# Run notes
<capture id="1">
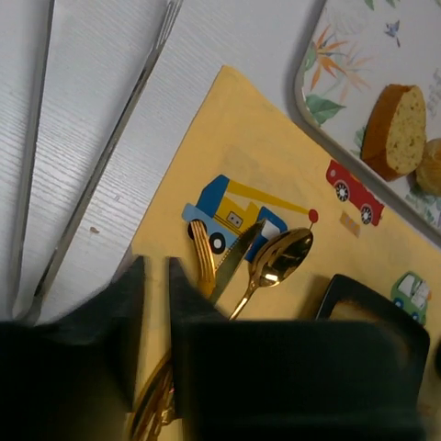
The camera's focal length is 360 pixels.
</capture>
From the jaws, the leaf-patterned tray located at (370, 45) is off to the right as seen in the photo.
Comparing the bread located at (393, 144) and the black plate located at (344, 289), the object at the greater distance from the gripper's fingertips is the bread.
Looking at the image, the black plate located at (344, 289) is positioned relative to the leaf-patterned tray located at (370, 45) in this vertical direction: down.
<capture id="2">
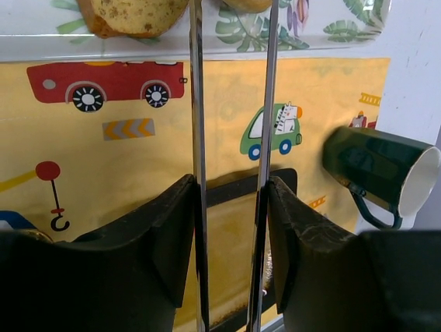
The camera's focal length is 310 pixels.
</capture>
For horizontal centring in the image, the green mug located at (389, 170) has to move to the left.
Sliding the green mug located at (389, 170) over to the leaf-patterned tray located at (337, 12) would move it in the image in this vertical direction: up.
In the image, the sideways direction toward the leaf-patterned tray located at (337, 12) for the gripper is right.
